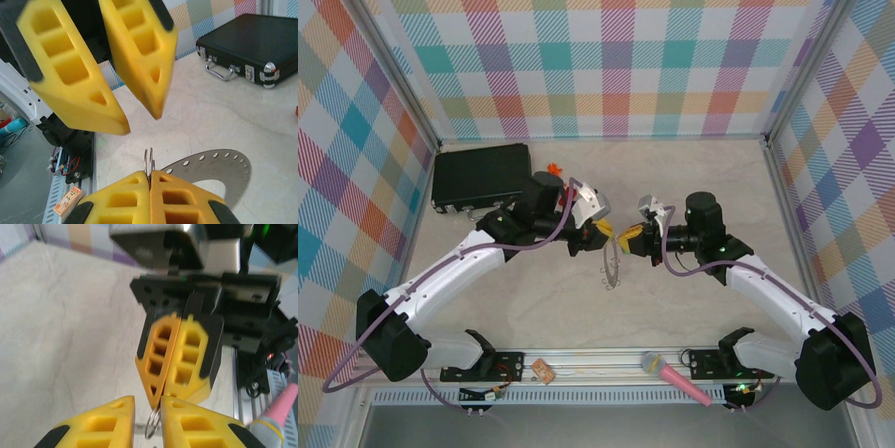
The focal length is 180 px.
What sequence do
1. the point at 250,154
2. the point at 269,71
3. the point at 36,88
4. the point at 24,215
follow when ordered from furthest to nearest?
the point at 24,215 > the point at 269,71 > the point at 250,154 > the point at 36,88

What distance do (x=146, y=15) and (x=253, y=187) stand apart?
312 mm

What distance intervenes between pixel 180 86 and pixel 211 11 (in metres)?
0.349

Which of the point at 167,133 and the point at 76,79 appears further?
the point at 167,133

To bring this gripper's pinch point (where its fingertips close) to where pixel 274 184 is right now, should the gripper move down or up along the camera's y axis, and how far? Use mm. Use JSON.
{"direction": "down", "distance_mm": 76}

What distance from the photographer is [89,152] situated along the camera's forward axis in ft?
1.569

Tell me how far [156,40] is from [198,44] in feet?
1.872

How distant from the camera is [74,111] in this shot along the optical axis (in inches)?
2.87

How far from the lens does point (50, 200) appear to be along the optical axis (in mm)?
422

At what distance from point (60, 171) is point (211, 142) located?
0.373 m

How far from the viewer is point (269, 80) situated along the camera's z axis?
40.0 centimetres

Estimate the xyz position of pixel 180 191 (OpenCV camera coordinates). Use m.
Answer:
(0.013, 0.030, 0.071)

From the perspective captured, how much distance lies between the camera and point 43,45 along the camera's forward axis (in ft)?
0.243

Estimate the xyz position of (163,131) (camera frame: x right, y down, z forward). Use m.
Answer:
(0.040, 0.047, 0.449)

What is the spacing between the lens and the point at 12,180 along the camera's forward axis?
530 millimetres

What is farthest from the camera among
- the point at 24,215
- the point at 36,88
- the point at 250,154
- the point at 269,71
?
the point at 24,215

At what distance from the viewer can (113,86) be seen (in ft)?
2.510

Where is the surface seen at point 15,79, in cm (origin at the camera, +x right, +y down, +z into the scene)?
(-26.8, -6.7, 37.0)

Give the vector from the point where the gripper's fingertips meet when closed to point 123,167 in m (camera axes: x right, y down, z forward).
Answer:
(-0.054, 0.089, 0.321)

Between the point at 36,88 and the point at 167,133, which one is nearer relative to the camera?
the point at 36,88

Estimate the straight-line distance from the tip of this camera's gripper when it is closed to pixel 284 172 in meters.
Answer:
0.296

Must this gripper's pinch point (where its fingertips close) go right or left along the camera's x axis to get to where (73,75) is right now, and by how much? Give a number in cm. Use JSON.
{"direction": "left", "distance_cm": 3.2}

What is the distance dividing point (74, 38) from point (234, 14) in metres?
0.803

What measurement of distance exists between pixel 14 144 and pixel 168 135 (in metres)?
0.612

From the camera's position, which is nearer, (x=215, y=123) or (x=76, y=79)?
(x=76, y=79)

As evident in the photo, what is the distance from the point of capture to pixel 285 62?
383 millimetres

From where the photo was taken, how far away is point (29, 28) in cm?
7.4
